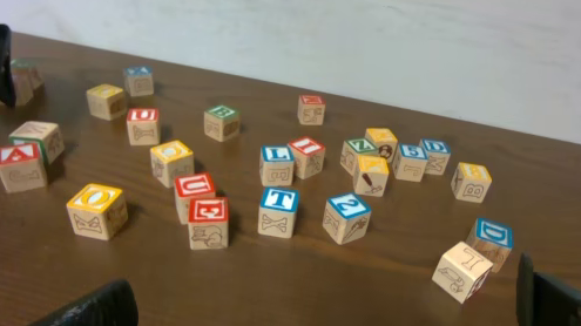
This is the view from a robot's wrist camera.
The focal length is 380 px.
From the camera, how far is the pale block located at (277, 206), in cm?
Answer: The pale block located at (277, 206) sits about 31.2 centimetres away.
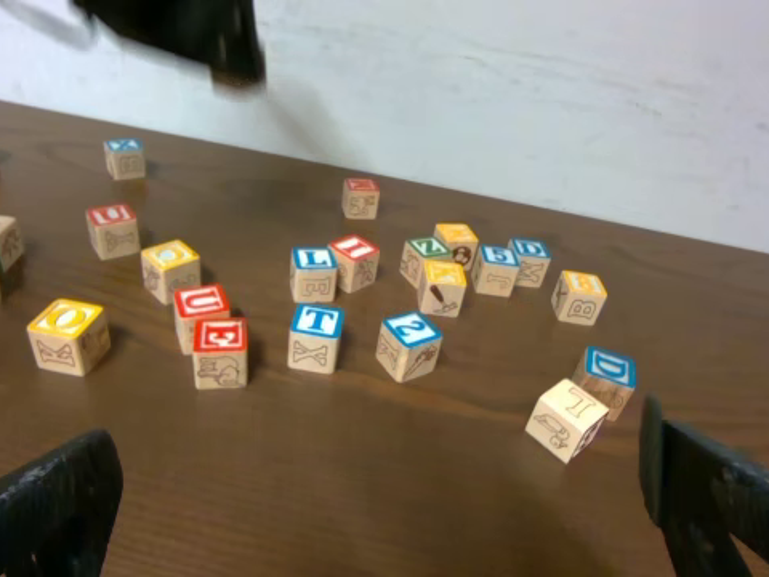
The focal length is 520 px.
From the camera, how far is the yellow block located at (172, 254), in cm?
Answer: The yellow block located at (172, 254) sits about 35.9 centimetres away.
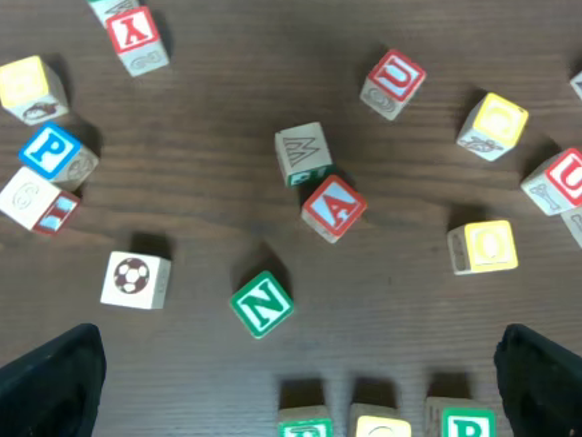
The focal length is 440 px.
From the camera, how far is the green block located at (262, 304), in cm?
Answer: The green block located at (262, 304) sits about 25.4 centimetres away.
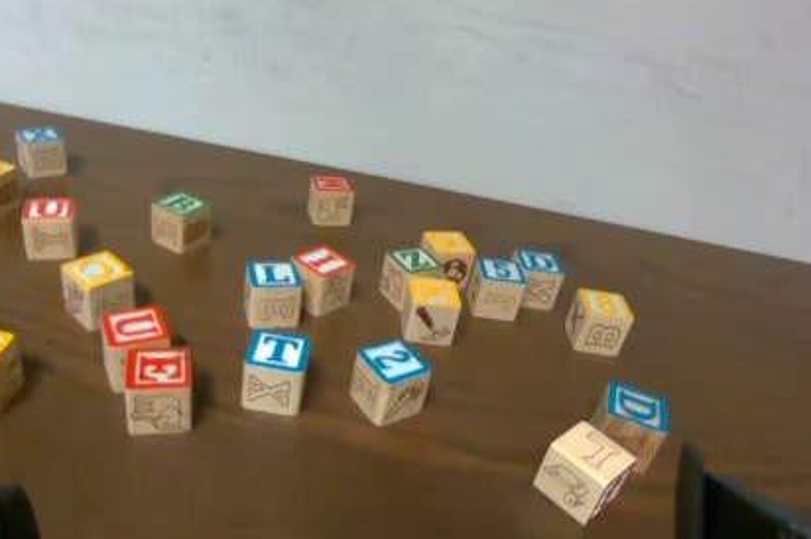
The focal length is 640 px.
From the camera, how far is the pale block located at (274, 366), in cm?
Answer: The pale block located at (274, 366) sits about 31.0 centimetres away.
